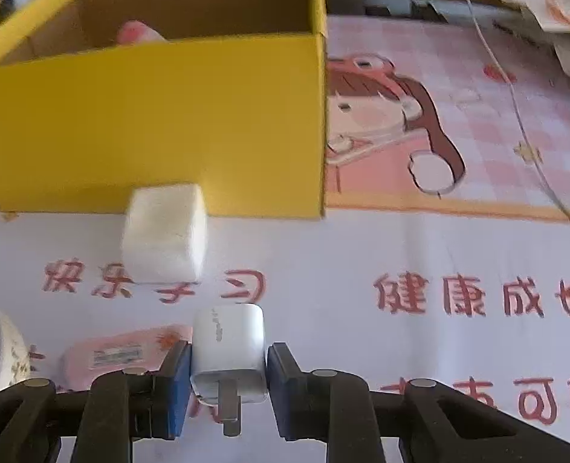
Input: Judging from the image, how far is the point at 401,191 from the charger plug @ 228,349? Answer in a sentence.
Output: From the point at 401,191 to the charger plug @ 228,349 it is 192 mm.
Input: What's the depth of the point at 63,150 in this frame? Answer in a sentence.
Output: The z-distance from the camera to the point at 63,150 is 243 mm.
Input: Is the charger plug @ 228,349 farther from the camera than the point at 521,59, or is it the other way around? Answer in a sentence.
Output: Of the charger plug @ 228,349 and the point at 521,59, the one with the larger depth is the point at 521,59.
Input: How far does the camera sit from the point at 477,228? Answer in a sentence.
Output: Along the camera's viewing axis, the point at 477,228 is 266 mm out.
